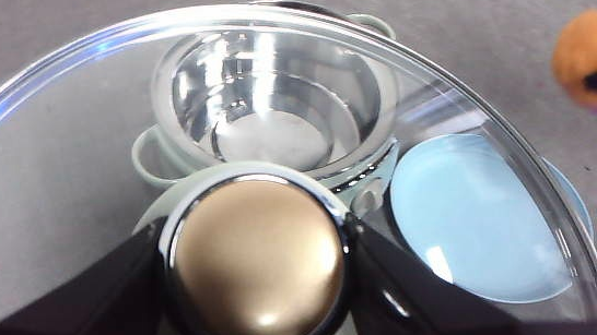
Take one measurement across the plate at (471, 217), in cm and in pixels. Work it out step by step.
True span ≈ 18.8 cm
Edge pixels: (418, 145), (524, 303)
Apparent span = √((524 − 418)² + (303 − 145)²) = 190 px
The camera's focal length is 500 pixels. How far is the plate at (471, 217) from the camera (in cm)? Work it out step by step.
Distance from the camera = focal length × true span / apparent span = 500 × 18.8 / 190 = 49.5 cm
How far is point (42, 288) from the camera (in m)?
0.481
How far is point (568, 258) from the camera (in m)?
0.151
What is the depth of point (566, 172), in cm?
56.7
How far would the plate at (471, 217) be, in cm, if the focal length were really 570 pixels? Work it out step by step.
Distance from the camera = focal length × true span / apparent span = 570 × 18.8 / 190 = 56.4 cm
